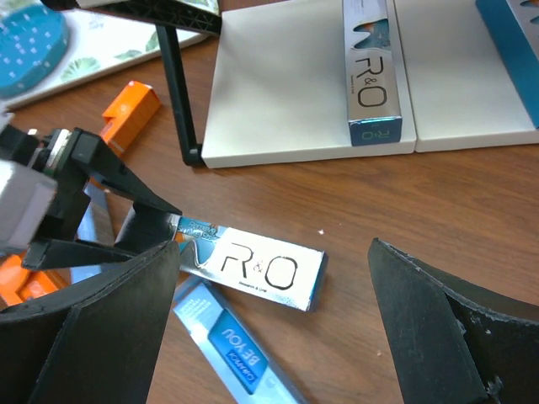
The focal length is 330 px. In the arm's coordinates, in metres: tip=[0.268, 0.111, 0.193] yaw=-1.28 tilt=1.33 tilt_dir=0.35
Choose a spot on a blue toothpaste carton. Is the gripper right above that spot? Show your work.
Blue toothpaste carton: at (255, 380)
Spot straight below the gripper: (307, 293)
Offset right in the image ≈ -0.049 m
Offset up in the image ≈ -0.060 m
Image right, in the arm's axes = (cos(yaw), sin(yaw)) = (cos(-1.28), sin(-1.28)) = (0.287, -0.958)
Image up, in the arm's axes = (-sin(yaw), cos(yaw)) = (0.958, 0.287)
Move = offset right × image right + offset up × image up = -0.049 × (0.287, -0.958) + (-0.060) × (0.958, 0.287) = (-0.072, 0.030) m
Goal = tip + move = (0.268, 0.111) + (-0.072, 0.030) = (0.196, 0.141) m
Length of the move = √((-0.072)² + 0.030²) = 0.078 m
Lined up (within 0.02 m)? 0.078 ≥ 0.02, so no
